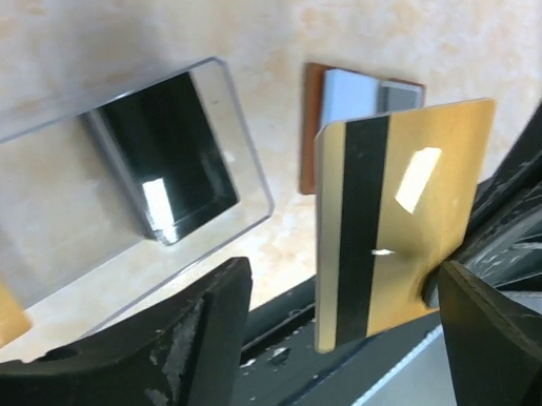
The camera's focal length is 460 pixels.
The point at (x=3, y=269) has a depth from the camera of 9.9 in.
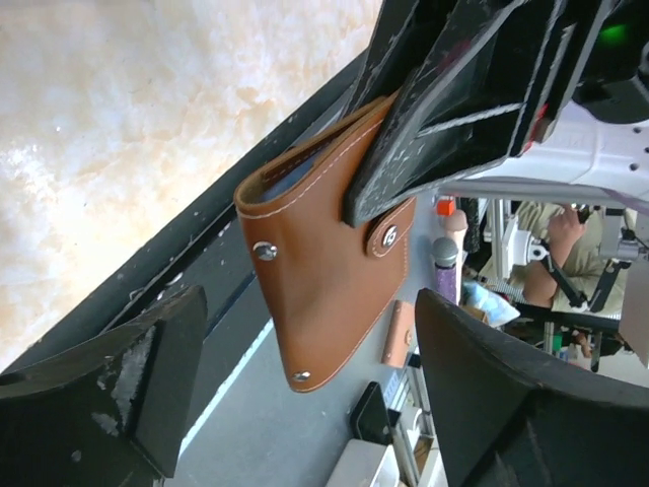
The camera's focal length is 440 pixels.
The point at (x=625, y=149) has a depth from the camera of 16.5 in.
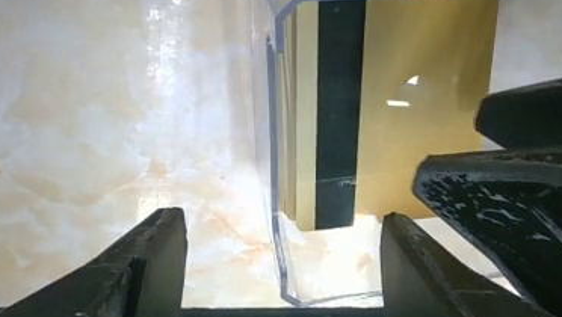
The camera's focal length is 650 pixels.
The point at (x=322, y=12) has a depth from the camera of 6.6 in.
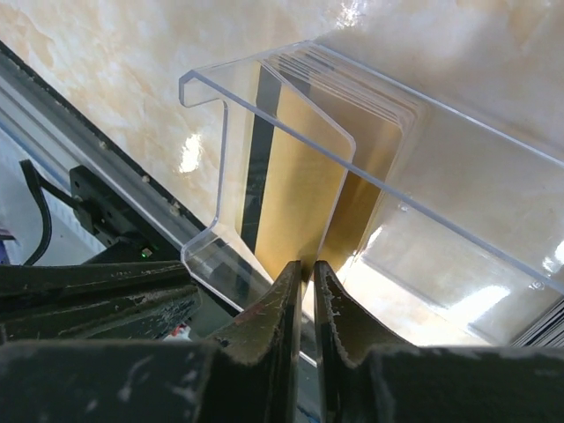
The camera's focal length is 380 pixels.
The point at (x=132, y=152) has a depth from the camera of 10.9 in.
